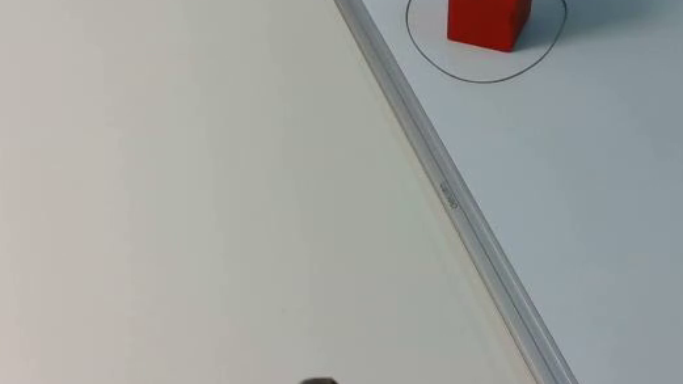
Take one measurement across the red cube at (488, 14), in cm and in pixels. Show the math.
Actual size ≈ 5.6 cm
Edge pixels: (448, 8), (524, 21)
Size in pixels = √((524 - 448)² + (21 - 8)²) = 77 px
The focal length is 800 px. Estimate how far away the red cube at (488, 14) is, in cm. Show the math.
Depth = focal length · actual size / size in pixels = 800 · 5.6 / 77 = 58.2 cm
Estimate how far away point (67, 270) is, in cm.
48.4
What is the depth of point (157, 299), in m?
0.468
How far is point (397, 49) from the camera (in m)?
0.606
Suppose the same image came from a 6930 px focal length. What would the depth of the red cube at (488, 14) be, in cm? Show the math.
Depth = focal length · actual size / size in pixels = 6930 · 5.6 / 77 = 504.0 cm
